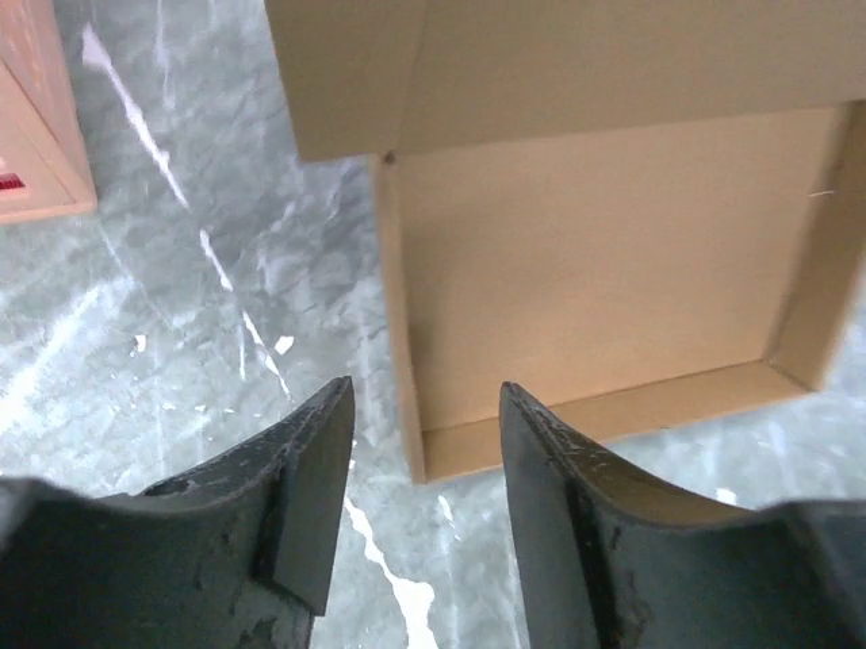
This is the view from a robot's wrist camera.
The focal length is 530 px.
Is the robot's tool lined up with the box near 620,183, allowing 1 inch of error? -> No
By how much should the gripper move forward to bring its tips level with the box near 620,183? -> Roughly 0.096 meters
